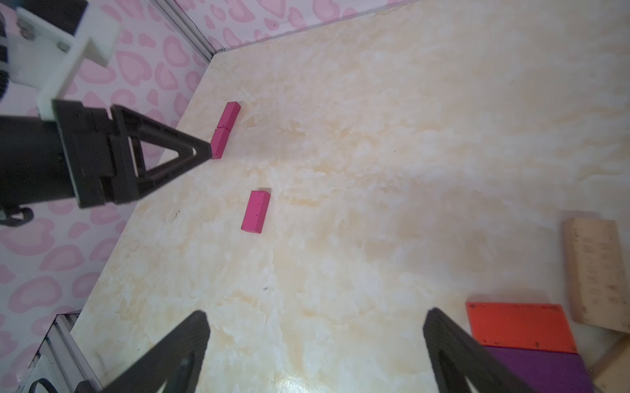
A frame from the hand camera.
Query: If the orange block at (510,325) and the red block at (259,197) swapped places, would the orange block at (510,325) end up farther left in the picture?
Options: yes | no
Result: yes
Query: Picture a shutter sliding up over the image from the bottom. Which gets covered first: the purple block at (552,371) or the red block at (259,197)?
Options: the purple block | the red block
Result: the purple block
Query: Which side of the frame, left or right, holds the orange block at (510,325)?
Options: right | left
Result: right
Query: In a horizontally flipped copy of this photo, is the purple block at (552,371) to the right or left of the red block at (259,197)?
Options: left | right
Result: left
Query: Would telling the robot to swing its gripper rightward in the camera frame send it away from it or toward it, with respect to the purple block at (552,371)?
Options: toward it | away from it
Result: toward it
Query: If the red block at (259,197) were moved to exactly where the orange block at (510,325) is, would it look bigger in the photo?
Options: yes | no
Result: yes
